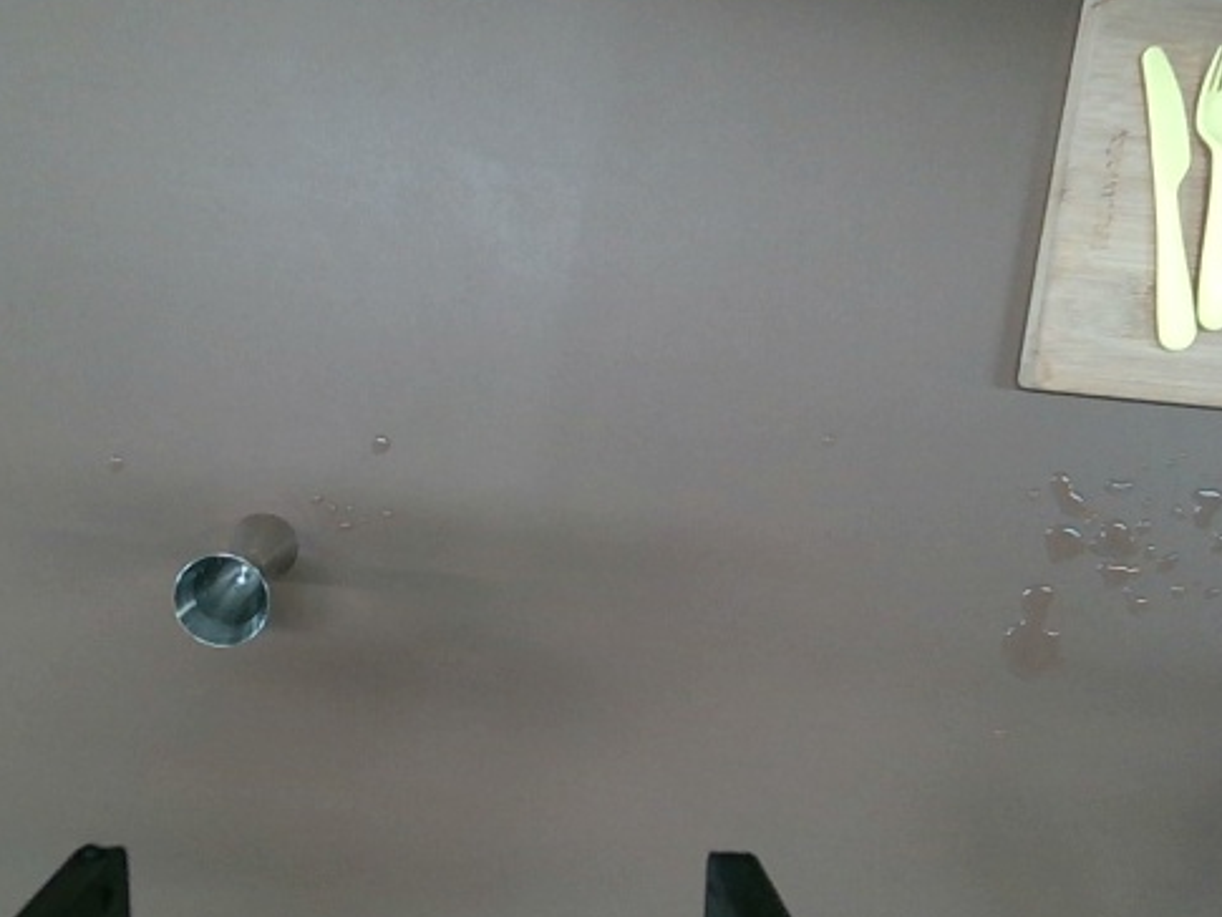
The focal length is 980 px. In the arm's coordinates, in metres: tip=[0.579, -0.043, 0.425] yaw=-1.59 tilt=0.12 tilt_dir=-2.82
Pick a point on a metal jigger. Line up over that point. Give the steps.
Metal jigger: at (228, 595)
Where the gripper would land: (437, 456)
Offset right in the picture ≈ -0.111 m
Offset up in the picture ≈ -0.058 m
Picture right, in the arm's axes = (cos(yaw), sin(yaw)) = (cos(-1.59), sin(-1.59)) = (-0.019, -1.000)
Picture up, in the arm's axes = (-sin(yaw), cos(yaw)) = (1.000, -0.019)
Move = offset right × picture right + offset up × picture up = -0.111 × (-0.019, -1.000) + (-0.058) × (1.000, -0.019) = (-0.056, 0.112) m
New position = tip + move = (0.579, -0.043) + (-0.056, 0.112) = (0.523, 0.069) m
Distance to move = √((-0.056)² + 0.112²) = 0.125 m
Lined up before the move (within 0.02 m)? 0.125 ≥ 0.02, so no
